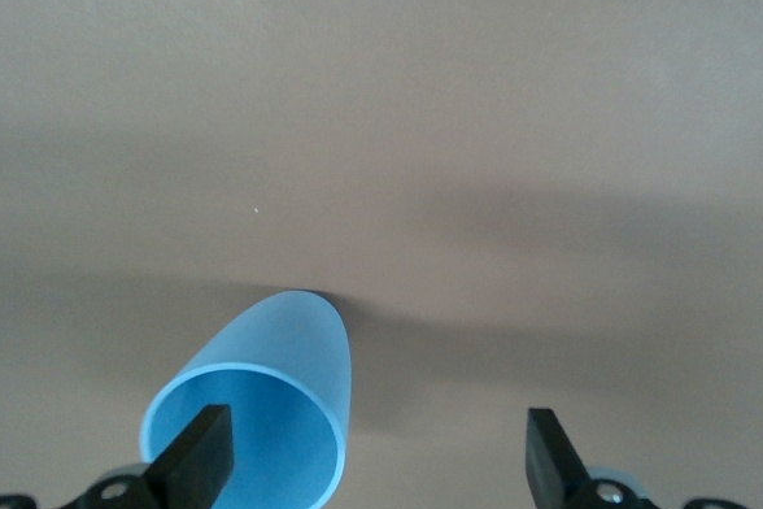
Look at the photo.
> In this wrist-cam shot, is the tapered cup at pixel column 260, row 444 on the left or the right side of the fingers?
left
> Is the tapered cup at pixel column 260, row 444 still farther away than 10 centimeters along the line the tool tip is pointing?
no
